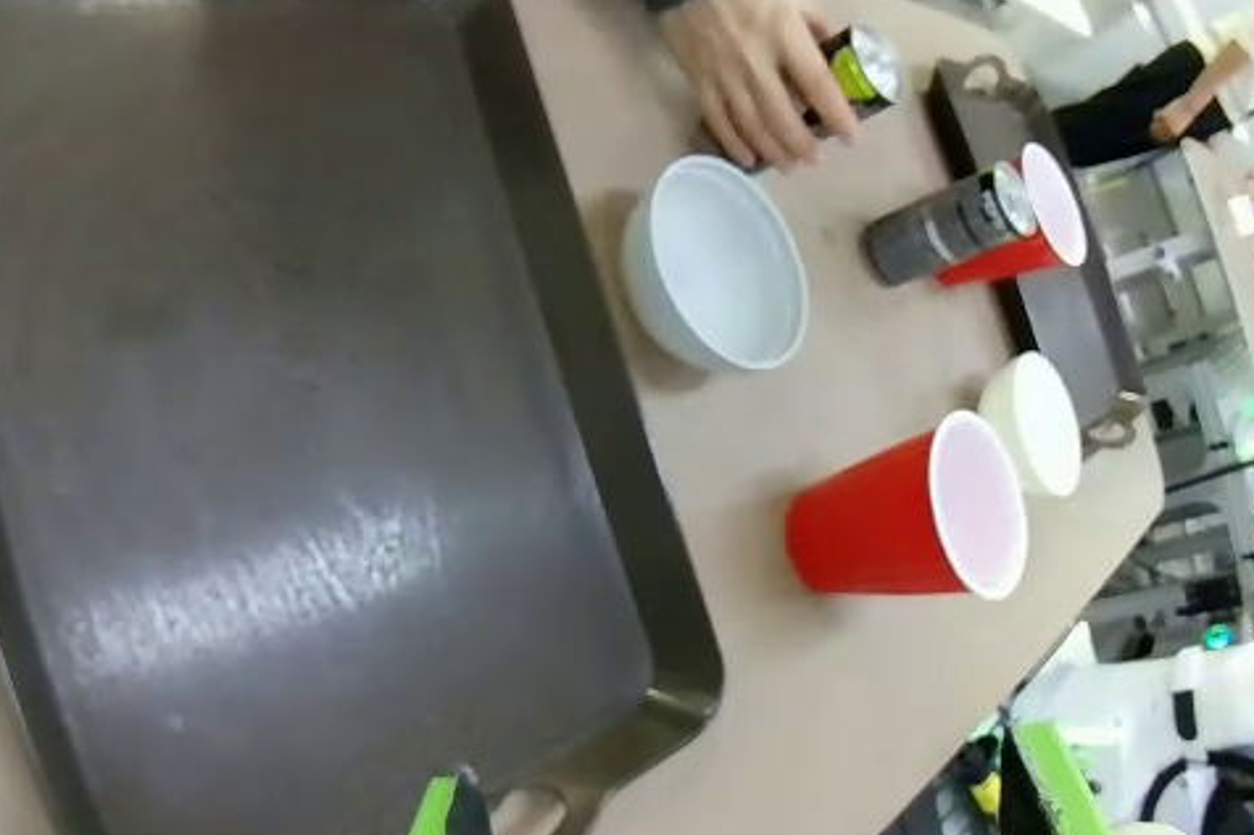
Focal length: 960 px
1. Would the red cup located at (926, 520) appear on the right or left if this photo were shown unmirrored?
right
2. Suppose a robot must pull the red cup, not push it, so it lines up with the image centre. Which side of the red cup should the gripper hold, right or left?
left
